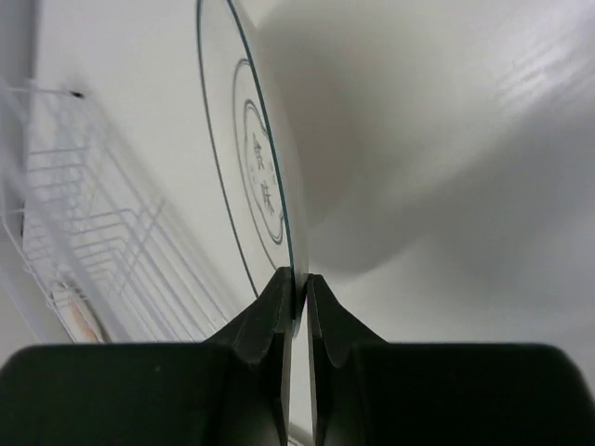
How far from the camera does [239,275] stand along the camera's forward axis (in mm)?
349

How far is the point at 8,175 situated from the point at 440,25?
32.83 inches

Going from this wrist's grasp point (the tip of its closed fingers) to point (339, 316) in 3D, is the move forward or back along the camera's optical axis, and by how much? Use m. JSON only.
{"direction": "back", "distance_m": 0.053}

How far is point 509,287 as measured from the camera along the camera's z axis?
0.196 metres

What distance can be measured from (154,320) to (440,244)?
0.438 metres

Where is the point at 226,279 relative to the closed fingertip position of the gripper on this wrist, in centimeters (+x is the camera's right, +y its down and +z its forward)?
(-7.5, 3.0, 21.8)

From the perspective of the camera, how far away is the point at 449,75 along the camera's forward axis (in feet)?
0.583

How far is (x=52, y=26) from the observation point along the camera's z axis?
16.19 inches

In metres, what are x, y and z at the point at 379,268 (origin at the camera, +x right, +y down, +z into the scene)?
(0.050, 0.027, 0.244)

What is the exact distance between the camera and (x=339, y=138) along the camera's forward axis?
22.9cm

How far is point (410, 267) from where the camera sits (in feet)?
0.752

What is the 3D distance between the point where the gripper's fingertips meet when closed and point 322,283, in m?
0.025

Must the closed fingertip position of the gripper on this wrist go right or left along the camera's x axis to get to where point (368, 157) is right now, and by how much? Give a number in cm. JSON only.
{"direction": "right", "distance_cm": 4.2}

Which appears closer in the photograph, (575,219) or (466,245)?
(575,219)

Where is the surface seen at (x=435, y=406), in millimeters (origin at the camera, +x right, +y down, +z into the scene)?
(11, 15, 31)

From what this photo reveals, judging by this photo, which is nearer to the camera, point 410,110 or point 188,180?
point 410,110

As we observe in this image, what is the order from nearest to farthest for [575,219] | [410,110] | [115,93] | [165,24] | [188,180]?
[575,219]
[410,110]
[165,24]
[188,180]
[115,93]

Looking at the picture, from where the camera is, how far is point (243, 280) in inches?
13.71

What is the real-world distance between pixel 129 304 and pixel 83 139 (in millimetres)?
252

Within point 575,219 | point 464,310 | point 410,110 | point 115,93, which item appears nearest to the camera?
point 575,219

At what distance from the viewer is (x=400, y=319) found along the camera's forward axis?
0.248 metres

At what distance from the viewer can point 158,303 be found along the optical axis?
0.496 metres

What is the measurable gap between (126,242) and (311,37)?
0.391m

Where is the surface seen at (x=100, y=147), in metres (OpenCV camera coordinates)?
(-0.248, -0.098, 0.442)

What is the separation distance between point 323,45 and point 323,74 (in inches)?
0.62

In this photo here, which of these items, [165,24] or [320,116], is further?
[165,24]
